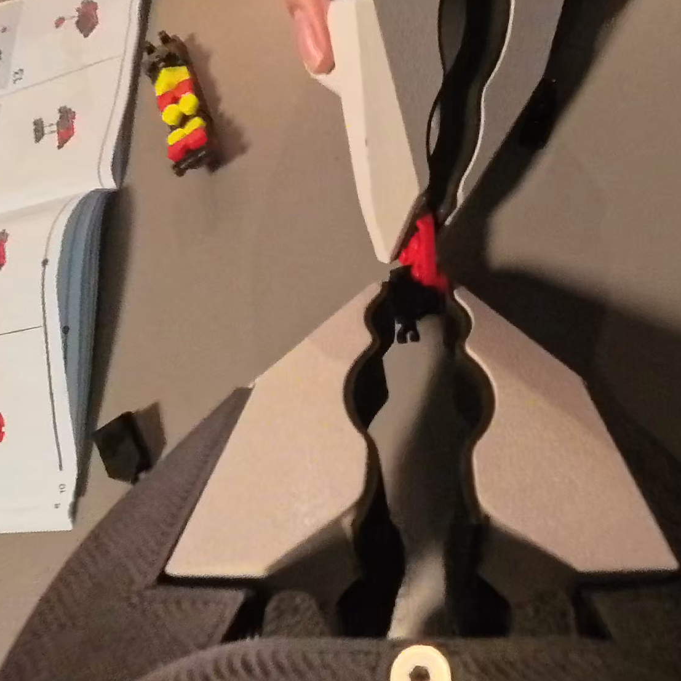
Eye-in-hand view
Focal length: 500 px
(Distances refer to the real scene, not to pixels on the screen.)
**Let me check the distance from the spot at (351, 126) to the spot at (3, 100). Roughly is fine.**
That's roughly 9 in.

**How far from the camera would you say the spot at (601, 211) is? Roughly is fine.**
About 5 in from the camera.

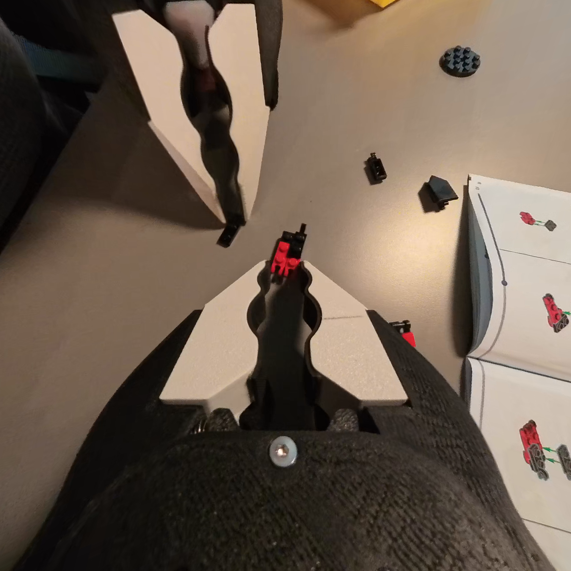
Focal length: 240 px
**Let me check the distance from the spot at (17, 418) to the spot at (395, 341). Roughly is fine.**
That's roughly 8 in.

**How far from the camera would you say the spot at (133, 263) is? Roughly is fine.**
About 6 in from the camera.

